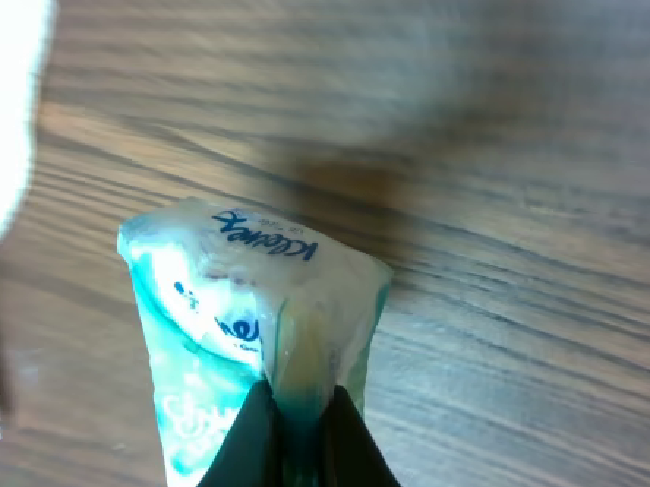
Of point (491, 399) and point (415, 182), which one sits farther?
point (491, 399)

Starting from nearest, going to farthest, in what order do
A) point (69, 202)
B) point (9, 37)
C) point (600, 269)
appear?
point (600, 269) < point (9, 37) < point (69, 202)

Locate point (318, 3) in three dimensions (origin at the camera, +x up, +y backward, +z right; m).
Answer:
(0.061, -0.119, -0.002)

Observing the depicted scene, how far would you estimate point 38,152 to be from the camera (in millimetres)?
167

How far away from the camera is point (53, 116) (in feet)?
0.52

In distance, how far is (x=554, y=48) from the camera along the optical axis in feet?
0.36

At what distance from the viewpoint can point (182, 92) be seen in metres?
0.14

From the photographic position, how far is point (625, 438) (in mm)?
144

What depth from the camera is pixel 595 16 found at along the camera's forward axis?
10.4 cm

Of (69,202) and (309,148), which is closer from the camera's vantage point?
(309,148)

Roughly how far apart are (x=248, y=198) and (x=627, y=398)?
127 mm

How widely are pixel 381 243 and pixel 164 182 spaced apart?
0.07m

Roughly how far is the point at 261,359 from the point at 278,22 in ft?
0.29

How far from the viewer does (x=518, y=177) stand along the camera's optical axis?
0.401 feet

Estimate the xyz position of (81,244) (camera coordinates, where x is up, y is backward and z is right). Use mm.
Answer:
(-1, -179, -93)

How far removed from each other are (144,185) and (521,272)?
12.2cm

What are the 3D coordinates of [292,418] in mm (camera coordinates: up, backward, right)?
(-29, -79, -5)

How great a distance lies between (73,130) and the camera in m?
0.16

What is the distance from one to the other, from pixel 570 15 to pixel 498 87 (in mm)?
20

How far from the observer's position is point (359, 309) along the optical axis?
0.10 meters

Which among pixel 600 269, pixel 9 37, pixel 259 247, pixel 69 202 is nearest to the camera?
pixel 259 247

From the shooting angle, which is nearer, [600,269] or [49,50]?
[600,269]

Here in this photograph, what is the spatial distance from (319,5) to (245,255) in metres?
0.07
